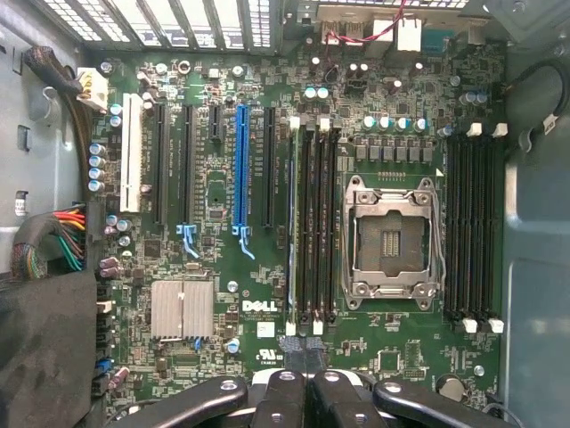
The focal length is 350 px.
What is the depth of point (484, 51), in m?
0.276
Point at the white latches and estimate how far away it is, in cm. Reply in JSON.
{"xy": [291, 328], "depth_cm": 25.9}
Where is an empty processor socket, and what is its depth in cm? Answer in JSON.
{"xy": [389, 236], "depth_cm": 27.0}
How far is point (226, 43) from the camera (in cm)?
25.4
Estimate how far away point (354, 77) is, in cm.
27.1
